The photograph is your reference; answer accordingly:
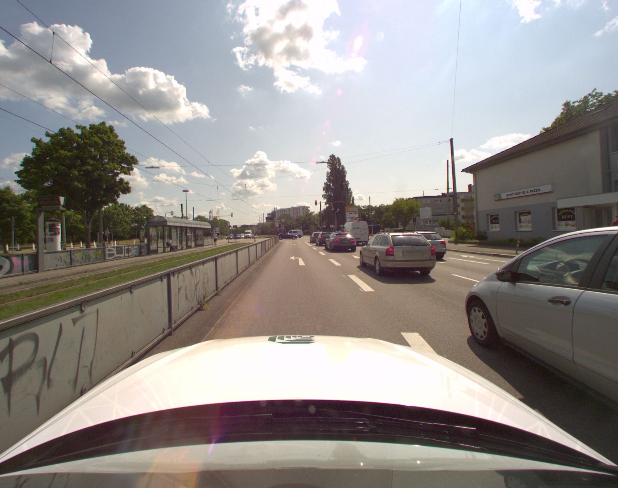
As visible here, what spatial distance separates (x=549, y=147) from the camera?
19441 mm

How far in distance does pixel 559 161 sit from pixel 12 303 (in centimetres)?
2698

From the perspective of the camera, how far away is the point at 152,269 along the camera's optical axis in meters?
12.8

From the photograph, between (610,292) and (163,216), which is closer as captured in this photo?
(610,292)

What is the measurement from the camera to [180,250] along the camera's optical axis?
25.1 metres

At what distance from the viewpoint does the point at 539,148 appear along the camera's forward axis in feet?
66.0

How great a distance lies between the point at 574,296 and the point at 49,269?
17.4 metres

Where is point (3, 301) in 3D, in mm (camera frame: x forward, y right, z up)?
(6816, -7962, -1495)

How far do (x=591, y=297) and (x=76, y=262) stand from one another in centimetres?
1857

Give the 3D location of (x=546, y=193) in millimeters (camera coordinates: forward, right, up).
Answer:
(19914, 15603, 3334)

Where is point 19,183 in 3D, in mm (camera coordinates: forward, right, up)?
(22082, -24948, 5122)

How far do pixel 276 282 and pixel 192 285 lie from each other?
3846 mm

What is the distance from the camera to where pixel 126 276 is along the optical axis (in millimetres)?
10572

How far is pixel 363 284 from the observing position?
325 inches

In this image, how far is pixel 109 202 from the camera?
26836mm

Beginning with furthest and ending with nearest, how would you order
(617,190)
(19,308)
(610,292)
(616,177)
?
(616,177) → (617,190) → (19,308) → (610,292)

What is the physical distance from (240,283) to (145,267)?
8.73 metres

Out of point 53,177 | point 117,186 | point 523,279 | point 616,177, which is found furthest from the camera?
point 117,186

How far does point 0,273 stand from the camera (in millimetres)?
10076

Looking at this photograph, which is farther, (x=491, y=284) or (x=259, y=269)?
(x=259, y=269)

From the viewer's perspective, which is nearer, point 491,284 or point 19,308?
point 491,284

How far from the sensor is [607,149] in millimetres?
16132

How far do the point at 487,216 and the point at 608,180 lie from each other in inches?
370
